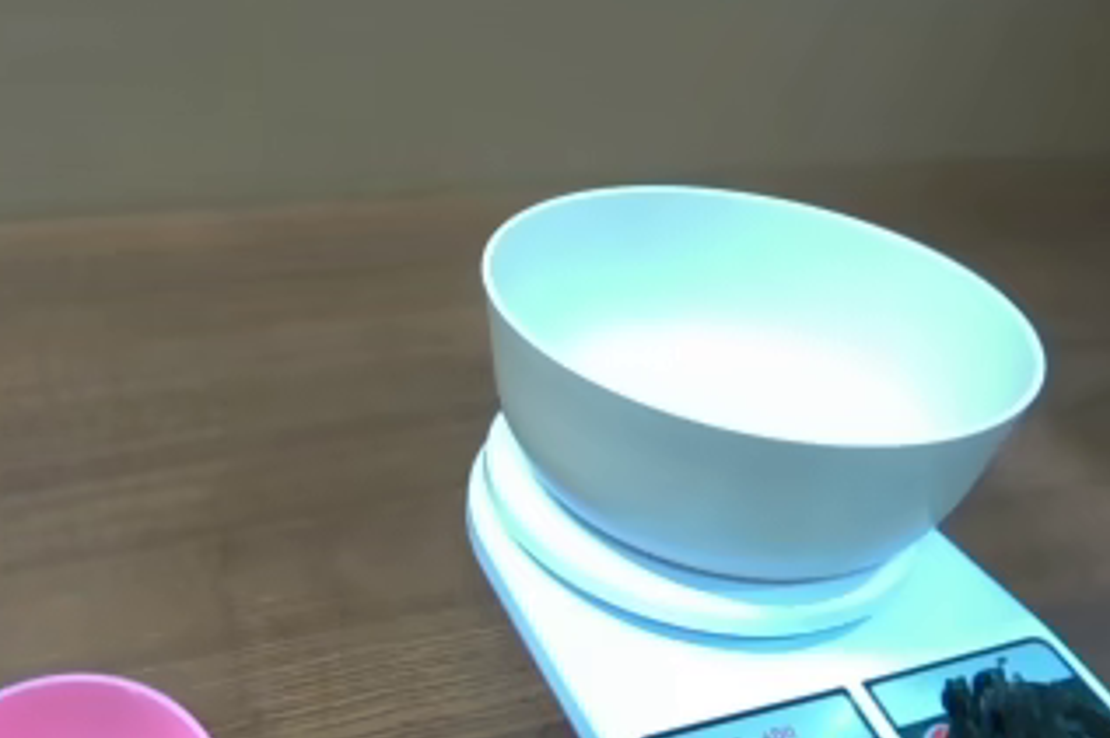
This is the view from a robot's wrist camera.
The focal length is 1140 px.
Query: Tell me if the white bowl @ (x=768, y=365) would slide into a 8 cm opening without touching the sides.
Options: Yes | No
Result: No
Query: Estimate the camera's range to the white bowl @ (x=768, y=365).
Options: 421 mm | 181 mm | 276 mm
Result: 421 mm
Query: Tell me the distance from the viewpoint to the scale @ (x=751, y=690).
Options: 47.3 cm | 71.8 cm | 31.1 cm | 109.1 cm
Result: 31.1 cm
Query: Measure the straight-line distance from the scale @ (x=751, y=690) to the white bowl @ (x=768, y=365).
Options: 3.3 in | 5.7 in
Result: 5.7 in
